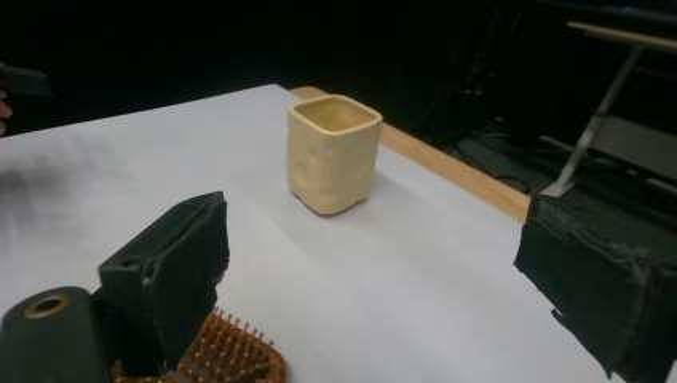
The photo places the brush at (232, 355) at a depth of 24.3 cm.
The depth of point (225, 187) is 42.9 cm.
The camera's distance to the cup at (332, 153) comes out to 34.5 cm.
